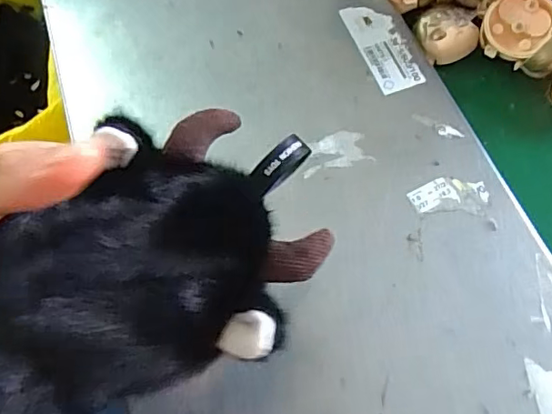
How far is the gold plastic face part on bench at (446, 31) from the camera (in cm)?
40.4
